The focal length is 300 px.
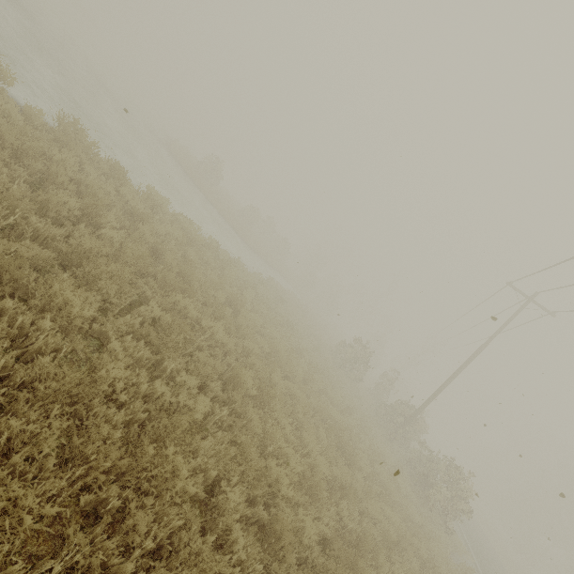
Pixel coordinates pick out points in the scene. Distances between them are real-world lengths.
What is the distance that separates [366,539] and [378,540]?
1753 millimetres

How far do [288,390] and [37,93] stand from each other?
12.4 metres

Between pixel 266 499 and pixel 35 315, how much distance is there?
4.52 metres

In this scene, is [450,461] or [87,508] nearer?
[87,508]

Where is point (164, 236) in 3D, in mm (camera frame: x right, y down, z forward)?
(-3811, -1579, 9344)

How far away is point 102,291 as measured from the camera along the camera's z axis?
191 inches

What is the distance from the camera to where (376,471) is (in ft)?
36.4

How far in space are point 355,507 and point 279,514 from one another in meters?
3.45

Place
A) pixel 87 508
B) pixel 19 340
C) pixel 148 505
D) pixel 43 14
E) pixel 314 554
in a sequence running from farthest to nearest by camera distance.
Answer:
pixel 43 14 → pixel 314 554 → pixel 19 340 → pixel 148 505 → pixel 87 508

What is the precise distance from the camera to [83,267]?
5064mm

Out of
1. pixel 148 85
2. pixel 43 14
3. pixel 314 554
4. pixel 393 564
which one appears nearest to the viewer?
pixel 314 554

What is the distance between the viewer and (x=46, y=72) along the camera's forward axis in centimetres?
1182

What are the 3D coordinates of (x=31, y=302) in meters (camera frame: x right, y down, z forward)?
(-3.06, 0.19, 3.57)

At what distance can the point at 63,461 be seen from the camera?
3081 millimetres

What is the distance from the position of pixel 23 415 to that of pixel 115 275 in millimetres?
2846

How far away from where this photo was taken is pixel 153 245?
811 centimetres

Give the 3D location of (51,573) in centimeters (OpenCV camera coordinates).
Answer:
(-196, 238, 245)

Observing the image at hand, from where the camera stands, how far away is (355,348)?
21403 millimetres

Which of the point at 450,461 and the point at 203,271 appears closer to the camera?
the point at 203,271

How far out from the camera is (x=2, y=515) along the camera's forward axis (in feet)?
8.02

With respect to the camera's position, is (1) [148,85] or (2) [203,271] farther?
(1) [148,85]
